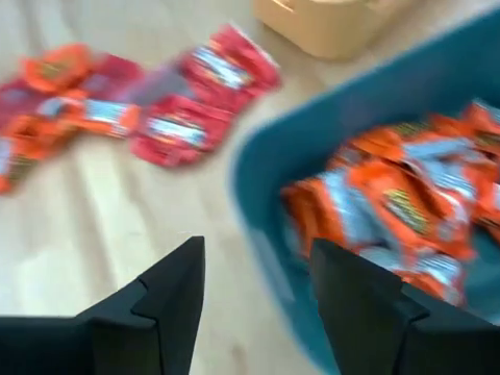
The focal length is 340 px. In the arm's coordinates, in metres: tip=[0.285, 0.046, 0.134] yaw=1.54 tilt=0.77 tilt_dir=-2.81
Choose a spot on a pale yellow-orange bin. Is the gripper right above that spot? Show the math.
Pale yellow-orange bin: pixel (331, 26)
Where the gripper would land: (298, 275)
Offset right in the picture ≈ 0.036 m
Offset up in the picture ≈ 0.175 m
Picture right, in the arm's axes = (cos(yaw), sin(yaw)) = (cos(1.54), sin(1.54)) = (0.031, 1.000)
Picture up, in the arm's axes = (-sin(yaw), cos(yaw)) = (-1.000, 0.031)
Move = offset right × picture right + offset up × picture up = 0.036 × (0.031, 1.000) + 0.175 × (-1.000, 0.031) = (-0.174, 0.041) m
New position = tip + move = (0.285, 0.046) + (-0.174, 0.041) = (0.111, 0.087) m
Distance to move = √((-0.174)² + 0.041²) = 0.179 m
Lined up (within 0.02 m)? 0.179 ≥ 0.02, so no
